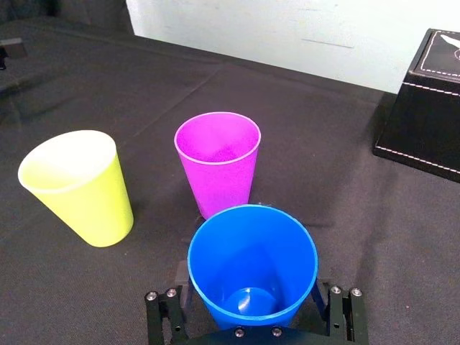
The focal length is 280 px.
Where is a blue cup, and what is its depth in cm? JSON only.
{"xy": [253, 256], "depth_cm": 17.8}
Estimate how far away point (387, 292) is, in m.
0.206
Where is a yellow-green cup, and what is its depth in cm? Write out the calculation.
Pixel: (70, 172)
Opposite edges: (44, 141), (133, 220)
Apparent size = sqrt((133 - 44)^2 + (220 - 141)^2) = 119 px
Real size: about 9.1 cm
Depth = focal length * real size / apparent size = 280 * 9.1 / 119 = 21.4 cm
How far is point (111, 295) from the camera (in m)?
0.210
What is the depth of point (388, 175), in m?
0.289
